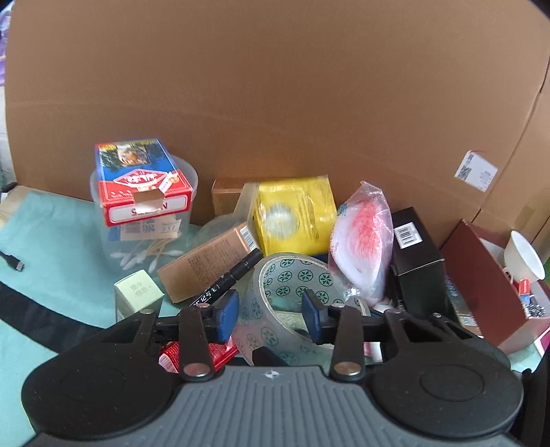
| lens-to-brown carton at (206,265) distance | 18.7 centimeters. |
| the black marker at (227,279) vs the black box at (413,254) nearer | The black marker. |
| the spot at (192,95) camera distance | 19.5 centimeters. |
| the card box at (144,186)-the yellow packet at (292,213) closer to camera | The card box. |
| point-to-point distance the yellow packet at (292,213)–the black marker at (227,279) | 8.3 centimeters. |
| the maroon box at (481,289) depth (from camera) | 24.0 centimeters. |
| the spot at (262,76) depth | 18.9 centimeters. |
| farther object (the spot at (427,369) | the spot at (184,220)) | The spot at (184,220). |
